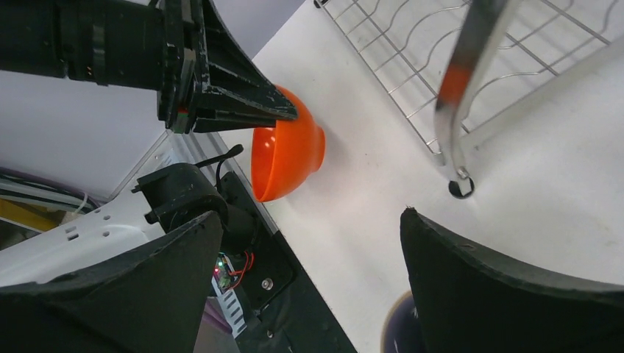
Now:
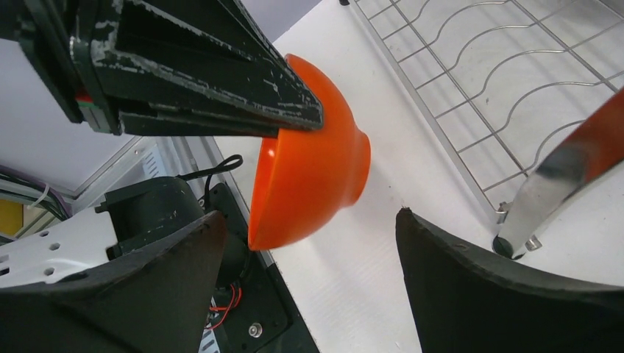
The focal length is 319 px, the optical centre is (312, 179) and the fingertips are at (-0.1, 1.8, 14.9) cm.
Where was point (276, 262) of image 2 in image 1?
[279, 229]
